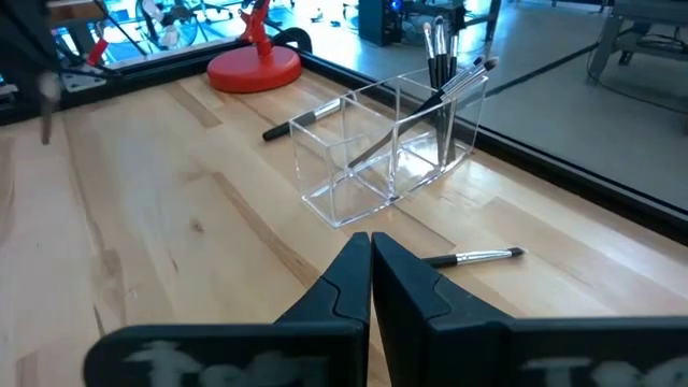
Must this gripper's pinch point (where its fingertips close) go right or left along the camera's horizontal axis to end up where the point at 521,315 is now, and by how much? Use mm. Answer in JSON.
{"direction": "right", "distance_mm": 104}

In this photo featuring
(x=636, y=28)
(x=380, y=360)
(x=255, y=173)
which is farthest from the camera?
(x=636, y=28)

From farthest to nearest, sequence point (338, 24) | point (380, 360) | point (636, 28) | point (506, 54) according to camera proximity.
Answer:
point (338, 24) > point (506, 54) > point (636, 28) > point (380, 360)

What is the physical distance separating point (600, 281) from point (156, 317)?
30.2cm

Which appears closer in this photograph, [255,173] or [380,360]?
[380,360]

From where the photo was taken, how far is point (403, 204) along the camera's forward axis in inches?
12.09

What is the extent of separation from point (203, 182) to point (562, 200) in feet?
1.086

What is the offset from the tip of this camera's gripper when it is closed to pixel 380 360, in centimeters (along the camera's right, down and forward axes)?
(1.2, 8.1, 9.4)

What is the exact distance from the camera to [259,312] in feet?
0.757

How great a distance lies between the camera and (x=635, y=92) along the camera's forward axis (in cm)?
231.9

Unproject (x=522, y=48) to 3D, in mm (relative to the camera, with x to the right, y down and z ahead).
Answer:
(1633, -1274, 3131)

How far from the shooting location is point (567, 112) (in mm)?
2175

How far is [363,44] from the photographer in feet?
11.208

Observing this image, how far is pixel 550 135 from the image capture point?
196.2 cm

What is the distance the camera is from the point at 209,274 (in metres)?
0.257

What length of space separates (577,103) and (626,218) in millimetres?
2442

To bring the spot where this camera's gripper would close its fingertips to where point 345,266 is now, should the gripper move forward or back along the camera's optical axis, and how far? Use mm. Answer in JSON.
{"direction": "back", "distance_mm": 29}

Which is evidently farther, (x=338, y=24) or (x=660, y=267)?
(x=338, y=24)

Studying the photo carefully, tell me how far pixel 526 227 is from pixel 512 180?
62 millimetres

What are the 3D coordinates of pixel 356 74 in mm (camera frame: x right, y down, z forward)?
(21, -168, 511)

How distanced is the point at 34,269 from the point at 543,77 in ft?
9.986

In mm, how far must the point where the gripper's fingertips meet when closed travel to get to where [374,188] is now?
219

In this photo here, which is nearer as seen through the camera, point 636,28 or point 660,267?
point 660,267

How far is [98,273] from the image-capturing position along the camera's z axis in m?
0.261

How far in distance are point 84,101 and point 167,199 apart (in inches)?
12.34

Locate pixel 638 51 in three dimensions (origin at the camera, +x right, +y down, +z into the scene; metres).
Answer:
(2.007, -0.942, 2.348)

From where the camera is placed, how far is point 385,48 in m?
3.274
